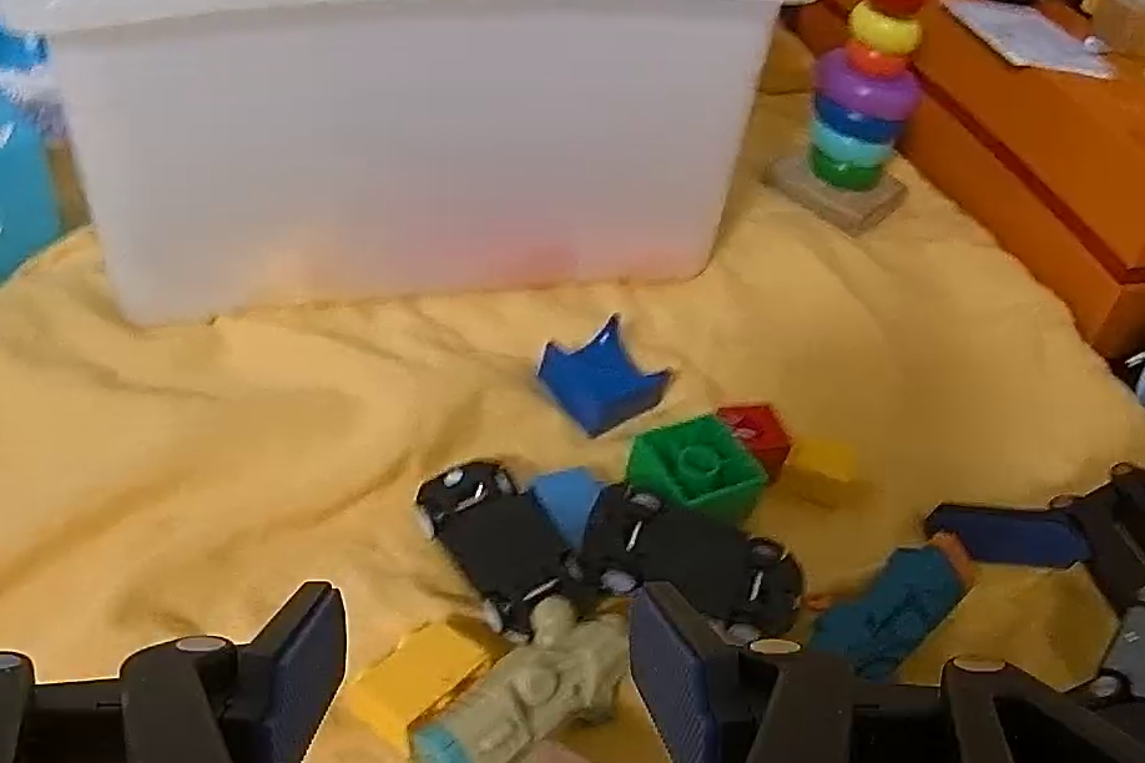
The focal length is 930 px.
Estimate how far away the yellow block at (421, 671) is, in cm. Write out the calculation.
True size: about 3.5 cm
Opposite edges: (370, 727), (461, 629)
Size in pixels = sqrt((461 - 370)^2 + (727 - 629)^2) = 134 px
Depth = focal length * true size / size in pixels = 930 * 3.5 / 134 = 24.3 cm
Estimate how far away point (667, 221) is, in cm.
35.5
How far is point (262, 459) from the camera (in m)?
0.284
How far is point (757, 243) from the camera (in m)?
0.396
